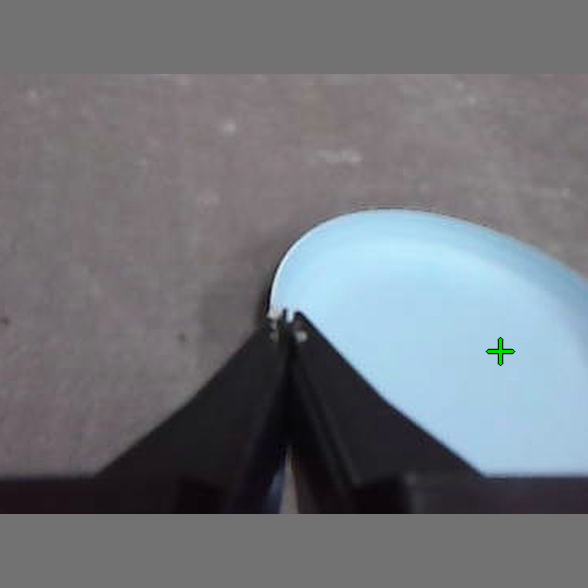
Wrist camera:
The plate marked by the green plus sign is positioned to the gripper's right.
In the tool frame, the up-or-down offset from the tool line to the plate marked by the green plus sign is 13.1 cm down.
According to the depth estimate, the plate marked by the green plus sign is 36.3 cm from the camera.
